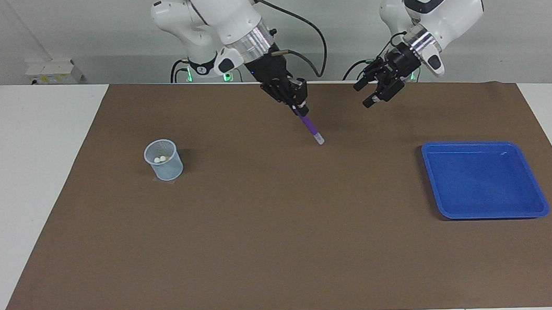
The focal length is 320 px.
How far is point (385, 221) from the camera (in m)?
0.925
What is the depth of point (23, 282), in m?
0.811
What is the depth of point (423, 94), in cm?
121.3
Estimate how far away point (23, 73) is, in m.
1.883
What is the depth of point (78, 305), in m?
0.784
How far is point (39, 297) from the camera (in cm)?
79.0
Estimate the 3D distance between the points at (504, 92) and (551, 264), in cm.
65.0
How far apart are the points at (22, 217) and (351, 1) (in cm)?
159.6
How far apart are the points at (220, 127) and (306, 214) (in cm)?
43.6
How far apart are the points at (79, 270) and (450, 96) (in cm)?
130.1
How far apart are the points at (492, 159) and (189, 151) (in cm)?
99.5
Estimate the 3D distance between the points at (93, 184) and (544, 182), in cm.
139.2
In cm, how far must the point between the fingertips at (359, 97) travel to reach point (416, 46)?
18.1
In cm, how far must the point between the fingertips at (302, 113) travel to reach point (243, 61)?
19.8
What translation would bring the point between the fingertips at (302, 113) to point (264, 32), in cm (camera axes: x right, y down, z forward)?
-6.8, -13.2, -15.5
